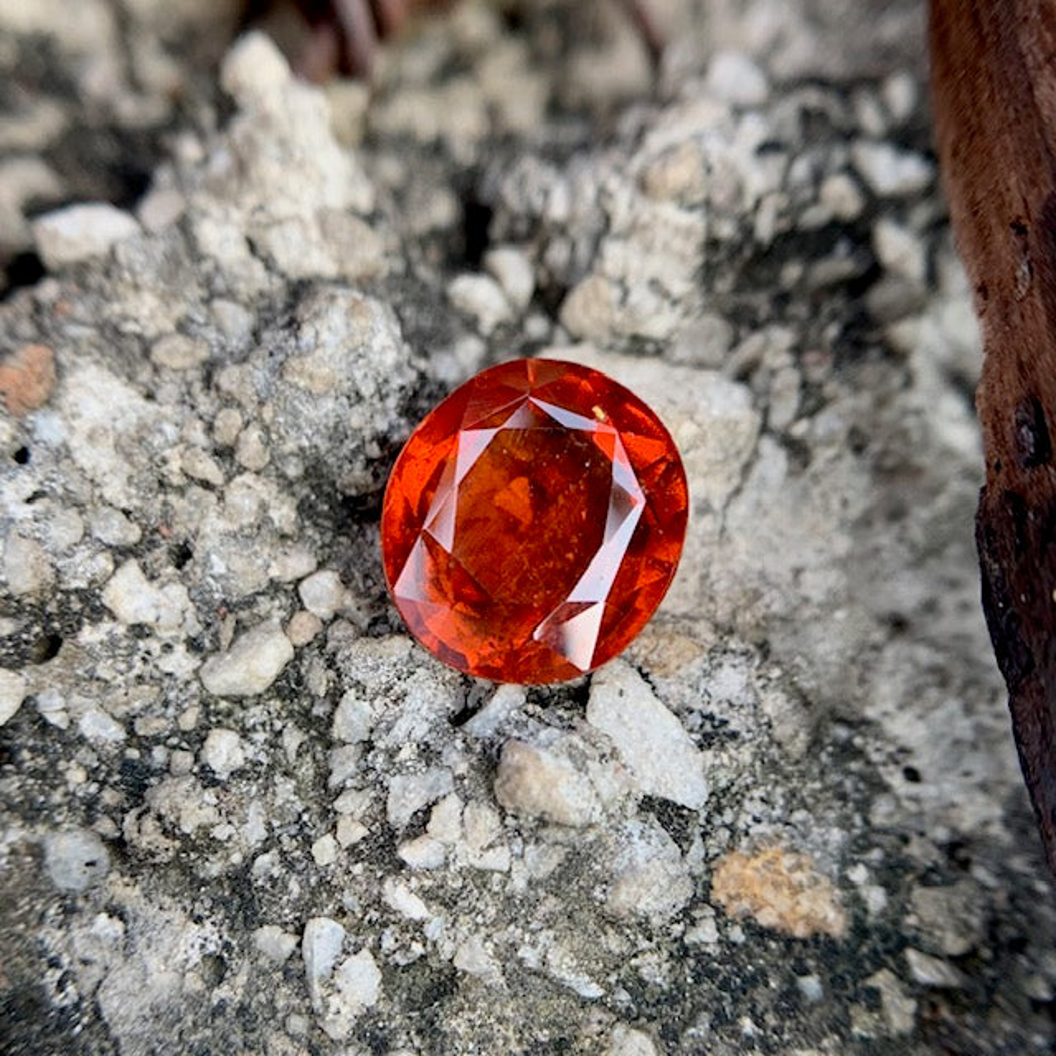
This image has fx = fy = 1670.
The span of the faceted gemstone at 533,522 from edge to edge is 1 cm.
